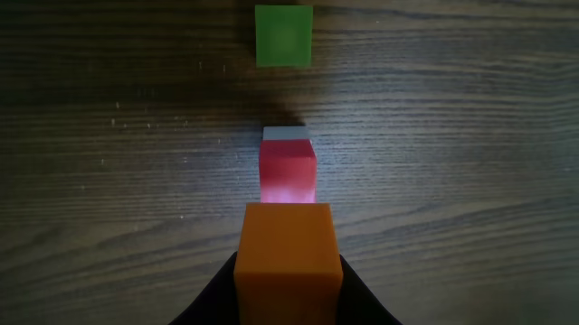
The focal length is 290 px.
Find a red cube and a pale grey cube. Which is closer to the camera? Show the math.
Red cube: pixel (289, 170), depth ≈ 12.9 cm
Pale grey cube: pixel (285, 134), depth ≈ 16.5 cm
Depths: 12.9 < 16.5
Answer: red cube
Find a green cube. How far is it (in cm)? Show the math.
Position in the image: (282, 33)
Opposite edges: (256, 36), (311, 36)
Apparent size = 311 − 256 = 55 px
Actual size ≈ 2.5 cm
Depth = focal length × actual size ÷ apparent size = 290 × 2.5 ÷ 55 = 13.2 cm
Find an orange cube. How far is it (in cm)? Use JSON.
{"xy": [289, 262], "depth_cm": 7.4}
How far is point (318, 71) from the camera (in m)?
0.164
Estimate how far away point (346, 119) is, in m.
0.175
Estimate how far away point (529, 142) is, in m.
0.186
